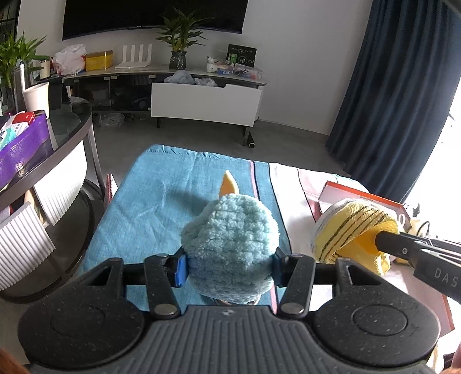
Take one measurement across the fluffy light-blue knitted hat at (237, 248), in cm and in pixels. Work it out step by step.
Real size: about 5.3 cm
Edge pixels: (181, 241), (274, 254)
Apparent size = sqrt((274 - 181)^2 + (254 - 241)^2) = 94 px
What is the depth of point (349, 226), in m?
0.153
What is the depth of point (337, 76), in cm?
131.2
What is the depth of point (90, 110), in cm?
48.5
